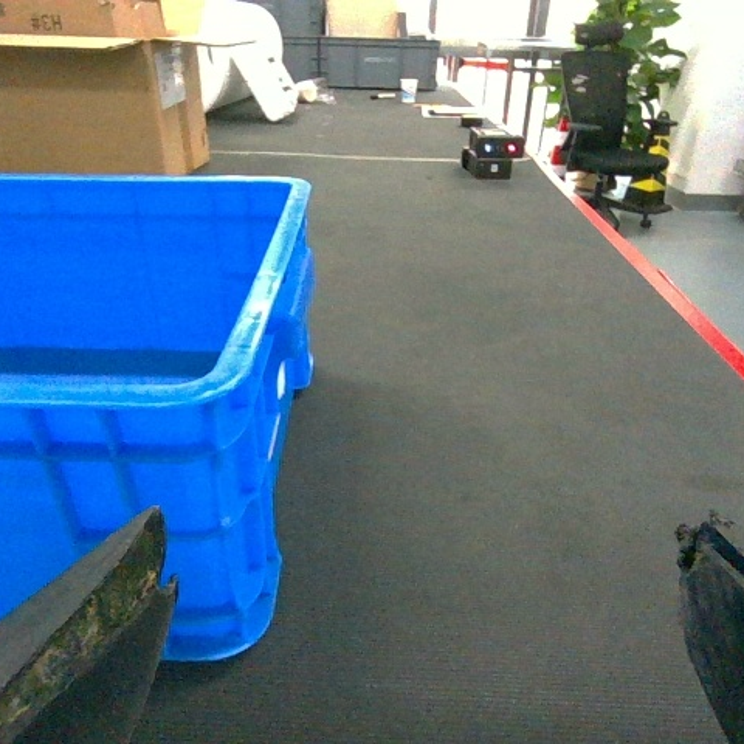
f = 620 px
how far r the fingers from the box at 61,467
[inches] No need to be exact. around 8 inches
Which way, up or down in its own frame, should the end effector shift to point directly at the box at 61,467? down
